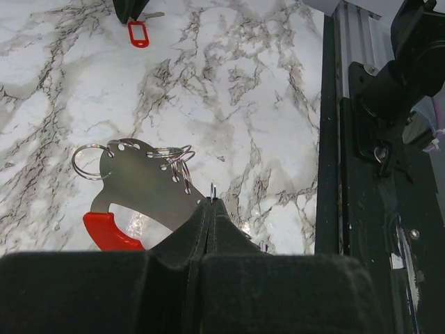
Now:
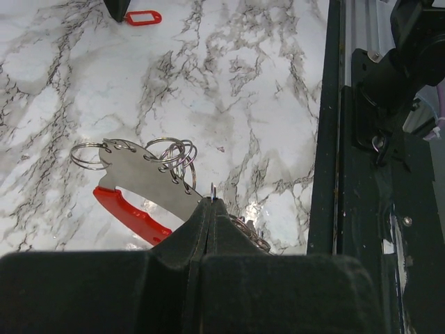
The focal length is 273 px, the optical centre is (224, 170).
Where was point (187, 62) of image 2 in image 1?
[185, 70]
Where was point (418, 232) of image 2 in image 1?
[427, 245]
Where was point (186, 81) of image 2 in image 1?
[184, 89]
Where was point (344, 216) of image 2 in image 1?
[350, 229]
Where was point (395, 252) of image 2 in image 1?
[404, 267]
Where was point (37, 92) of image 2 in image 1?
[26, 97]
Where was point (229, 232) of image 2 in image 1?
on the gripper
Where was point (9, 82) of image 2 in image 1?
out of view
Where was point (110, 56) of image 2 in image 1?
[106, 62]
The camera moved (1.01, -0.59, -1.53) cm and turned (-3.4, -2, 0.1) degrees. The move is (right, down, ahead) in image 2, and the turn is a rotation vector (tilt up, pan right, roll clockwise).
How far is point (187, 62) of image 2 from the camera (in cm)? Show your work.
Same point in image 1: (185, 70)
Lens distortion: small
Without the rotation = (185, 70) rotated by (3.4, 2, -0.1) degrees = (194, 52)
Disparity in y = 52 − 62 = -10 px
Pixels from centre = 52 − 170 = -118 px
Depth = (focal length × move down − pixels from centre × move ahead) ÷ disparity = (273 × (-0.59) − (-118) × (-1.53)) ÷ (-10) = (-161.07 − 180.54) ÷ (-10) = -341.61 ÷ (-10) = 34.2 cm
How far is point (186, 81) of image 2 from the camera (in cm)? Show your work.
Same point in image 1: (184, 89)
Lens distortion: small
Without the rotation = (184, 89) rotated by (3.4, 2, -0.1) degrees = (193, 72)
Disparity in y = 72 − 81 = -9 px, too small to triangulate
Depth ≈ 32.8 cm
